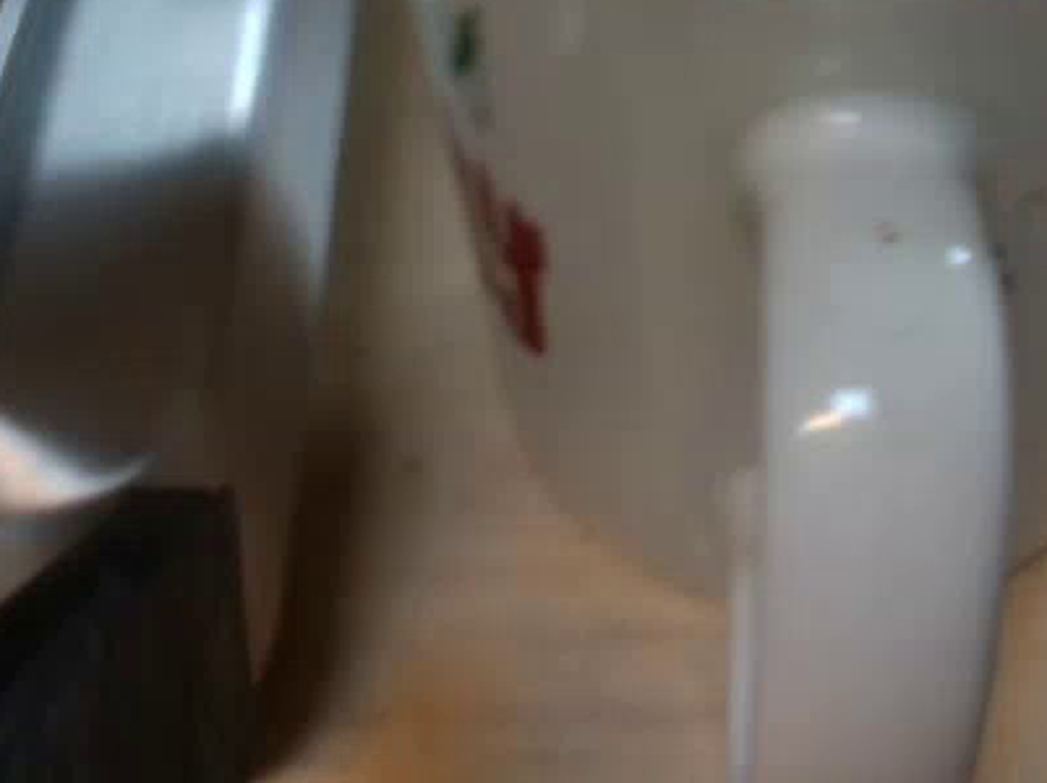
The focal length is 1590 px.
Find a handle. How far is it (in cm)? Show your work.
Pixel: (870, 531)
Opposite edges: (763, 451), (1006, 451)
Apparent span = 1006 - 763 = 243 px
Actual span: about 1.6 cm
Distance = focal length * actual span / apparent span = 1590 * 1.6 / 243 = 10.5 cm
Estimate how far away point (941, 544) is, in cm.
10.2
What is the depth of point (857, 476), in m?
0.103
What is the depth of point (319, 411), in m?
0.200
